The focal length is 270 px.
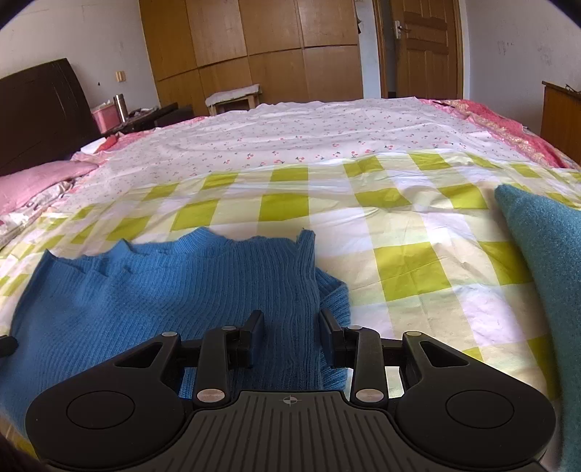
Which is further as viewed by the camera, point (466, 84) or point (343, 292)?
point (466, 84)

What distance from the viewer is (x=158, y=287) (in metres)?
0.211

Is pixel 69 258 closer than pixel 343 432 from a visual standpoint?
No

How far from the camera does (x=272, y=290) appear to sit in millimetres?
188

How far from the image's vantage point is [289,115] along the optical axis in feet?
2.425

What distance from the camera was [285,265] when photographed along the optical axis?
8.02 inches

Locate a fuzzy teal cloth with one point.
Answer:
(544, 272)

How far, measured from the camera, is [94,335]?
0.147 meters

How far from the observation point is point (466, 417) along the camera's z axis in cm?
4.3

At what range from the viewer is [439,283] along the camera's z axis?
0.618 feet

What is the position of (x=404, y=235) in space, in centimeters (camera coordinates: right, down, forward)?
(10.3, -1.4, 23.2)

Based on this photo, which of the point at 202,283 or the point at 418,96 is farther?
the point at 418,96

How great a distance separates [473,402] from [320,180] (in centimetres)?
34.4

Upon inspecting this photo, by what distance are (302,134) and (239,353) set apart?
0.551 meters

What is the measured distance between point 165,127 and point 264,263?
1133 millimetres

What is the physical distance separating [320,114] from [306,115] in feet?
0.140

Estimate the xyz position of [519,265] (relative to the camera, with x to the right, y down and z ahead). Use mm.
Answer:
(218, 14, 190)

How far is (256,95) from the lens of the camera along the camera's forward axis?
5.484ft
